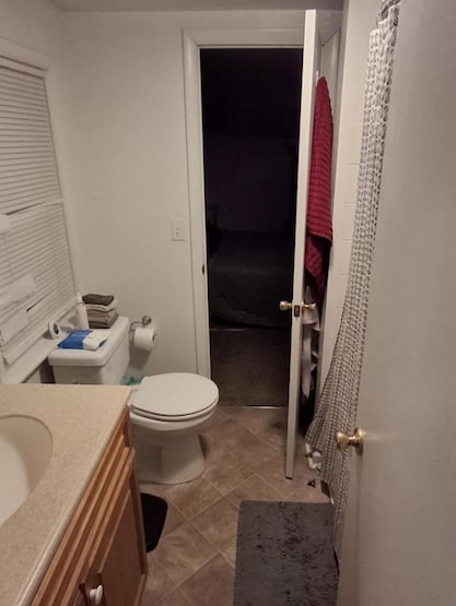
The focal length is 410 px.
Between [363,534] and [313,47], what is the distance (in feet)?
5.10

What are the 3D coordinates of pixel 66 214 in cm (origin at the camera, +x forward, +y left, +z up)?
(209, 84, 46)

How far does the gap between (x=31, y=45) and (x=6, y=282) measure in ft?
3.34

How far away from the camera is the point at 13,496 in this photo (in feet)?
3.52

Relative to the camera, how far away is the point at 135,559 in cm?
141

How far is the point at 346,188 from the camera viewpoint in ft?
5.87

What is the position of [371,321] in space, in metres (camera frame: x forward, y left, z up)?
(0.95, -0.33, -0.04)

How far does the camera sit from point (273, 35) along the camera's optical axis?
1.95 m

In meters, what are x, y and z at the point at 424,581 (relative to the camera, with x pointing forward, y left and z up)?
(0.61, -0.29, -0.41)

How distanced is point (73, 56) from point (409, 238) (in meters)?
2.03

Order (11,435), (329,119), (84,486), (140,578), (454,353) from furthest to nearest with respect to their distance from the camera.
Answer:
(329,119)
(140,578)
(11,435)
(84,486)
(454,353)

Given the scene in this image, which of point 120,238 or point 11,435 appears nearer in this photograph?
point 11,435

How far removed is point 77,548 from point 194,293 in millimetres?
1566

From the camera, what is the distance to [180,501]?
198cm

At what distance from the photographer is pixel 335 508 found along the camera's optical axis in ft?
5.88

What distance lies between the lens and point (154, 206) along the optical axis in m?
2.21

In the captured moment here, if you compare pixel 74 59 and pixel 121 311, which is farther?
pixel 121 311

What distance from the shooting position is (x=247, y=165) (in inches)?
184

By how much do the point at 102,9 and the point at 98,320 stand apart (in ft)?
4.87

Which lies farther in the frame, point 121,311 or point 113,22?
point 121,311

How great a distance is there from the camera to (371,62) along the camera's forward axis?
55.1 inches

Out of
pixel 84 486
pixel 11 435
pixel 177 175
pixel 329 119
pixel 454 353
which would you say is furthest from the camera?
pixel 177 175

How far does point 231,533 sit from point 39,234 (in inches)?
62.8
